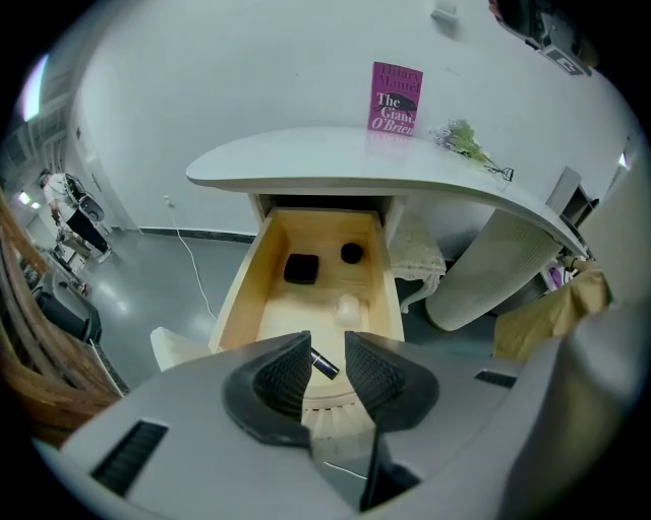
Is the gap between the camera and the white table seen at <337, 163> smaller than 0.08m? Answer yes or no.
No
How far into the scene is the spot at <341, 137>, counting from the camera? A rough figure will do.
0.25m
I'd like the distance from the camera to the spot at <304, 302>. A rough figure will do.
0.28m
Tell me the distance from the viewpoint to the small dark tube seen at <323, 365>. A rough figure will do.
0.20m
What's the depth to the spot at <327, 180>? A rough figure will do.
0.10m
